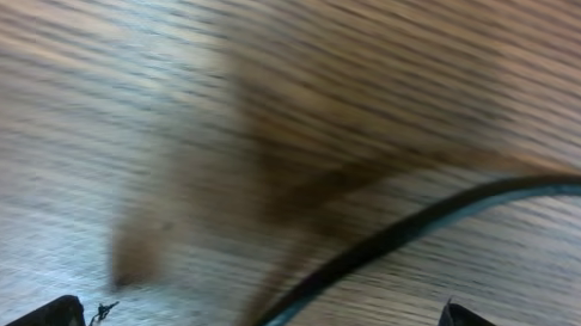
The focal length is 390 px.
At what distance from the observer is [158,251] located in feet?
0.350

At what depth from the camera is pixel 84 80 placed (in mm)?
95

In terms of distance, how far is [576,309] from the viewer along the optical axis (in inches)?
4.75

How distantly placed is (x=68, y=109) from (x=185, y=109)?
3.0 centimetres

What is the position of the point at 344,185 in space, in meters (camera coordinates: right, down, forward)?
(0.015, 0.006, 0.106)

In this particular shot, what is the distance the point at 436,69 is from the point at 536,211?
0.050m

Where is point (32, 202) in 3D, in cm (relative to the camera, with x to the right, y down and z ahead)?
(-7.0, 1.1, 10.1)

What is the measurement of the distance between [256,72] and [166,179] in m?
0.037

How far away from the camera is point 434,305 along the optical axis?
0.117 meters

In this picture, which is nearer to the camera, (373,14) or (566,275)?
(373,14)

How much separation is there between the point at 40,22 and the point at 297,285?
0.096 metres

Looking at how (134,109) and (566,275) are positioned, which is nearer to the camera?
(134,109)

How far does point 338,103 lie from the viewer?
101mm

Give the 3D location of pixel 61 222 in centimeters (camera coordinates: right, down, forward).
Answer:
(-6.3, 1.6, 10.2)

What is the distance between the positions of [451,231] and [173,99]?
84 mm

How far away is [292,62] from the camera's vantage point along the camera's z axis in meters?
0.098

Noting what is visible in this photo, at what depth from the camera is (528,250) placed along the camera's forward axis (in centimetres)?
11.5

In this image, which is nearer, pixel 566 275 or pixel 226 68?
pixel 226 68

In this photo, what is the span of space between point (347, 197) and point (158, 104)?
0.056 meters

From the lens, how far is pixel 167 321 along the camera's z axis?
111mm

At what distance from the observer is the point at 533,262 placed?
116 mm
